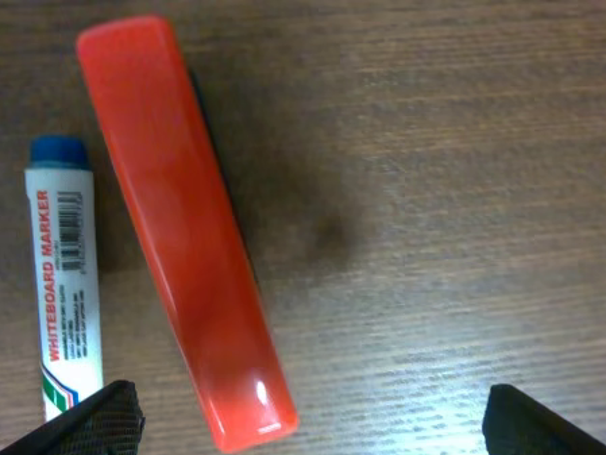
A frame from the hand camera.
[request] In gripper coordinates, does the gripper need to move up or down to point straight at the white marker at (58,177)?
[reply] The gripper should go up.
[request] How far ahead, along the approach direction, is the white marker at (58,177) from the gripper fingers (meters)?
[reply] The white marker at (58,177): 0.036 m.
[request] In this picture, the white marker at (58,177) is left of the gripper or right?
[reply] Easy: left.
